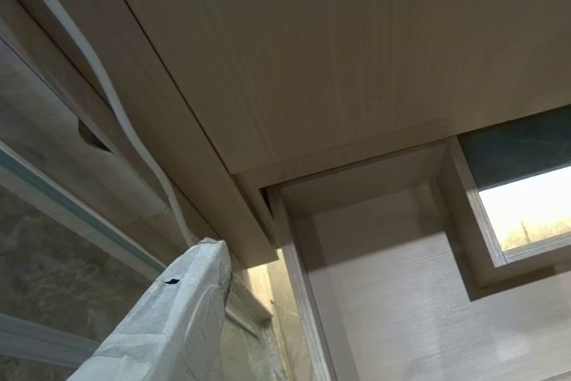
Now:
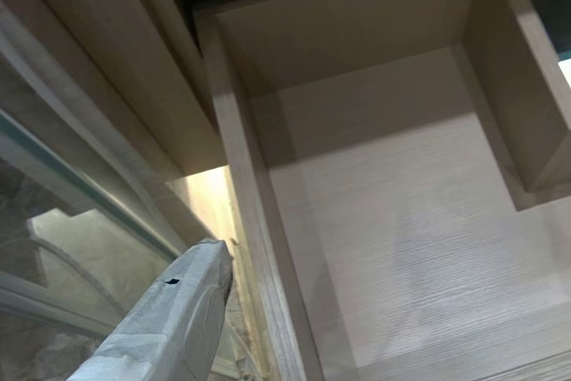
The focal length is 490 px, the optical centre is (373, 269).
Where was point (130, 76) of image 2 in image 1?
[232, 235]
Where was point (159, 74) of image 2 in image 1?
[248, 231]
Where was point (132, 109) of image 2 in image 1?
[228, 247]
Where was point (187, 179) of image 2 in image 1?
[248, 271]
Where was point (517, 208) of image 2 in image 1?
[471, 299]
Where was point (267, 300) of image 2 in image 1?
[318, 373]
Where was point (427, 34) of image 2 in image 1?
[413, 181]
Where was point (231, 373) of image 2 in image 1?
out of view
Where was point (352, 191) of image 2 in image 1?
[363, 286]
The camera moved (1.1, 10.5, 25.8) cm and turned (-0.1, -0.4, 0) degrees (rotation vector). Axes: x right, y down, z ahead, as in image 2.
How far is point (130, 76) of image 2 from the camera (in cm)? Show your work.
Same point in image 1: (232, 235)
Lens distortion: small
Corrected for the turn = (232, 235) rotated by (0.1, 0.4, 0) degrees = (236, 234)
Shift in y = 234 − 76 = 158 px
Pixels from centre = 234 − 269 = -35 px
Depth = (focal length × move down − pixels from centre × move ahead) / shift = (490 × 10.5 − (-35) × 25.8) / 158 = (5145 − (-903)) / 158 = 6048 / 158 = 38.3 cm
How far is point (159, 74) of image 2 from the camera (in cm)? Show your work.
Same point in image 1: (248, 231)
Lens distortion: small
Corrected for the turn = (248, 231) rotated by (0.1, 0.4, 0) degrees = (252, 230)
Shift in y = 230 − 74 = 156 px
Pixels from centre = 230 − 269 = -39 px
Depth = (focal length × move down − pixels from centre × move ahead) / shift = (490 × 10.5 − (-39) × 25.8) / 156 = (5145 − (-1006.2)) / 156 = 6151.2 / 156 = 39.4 cm
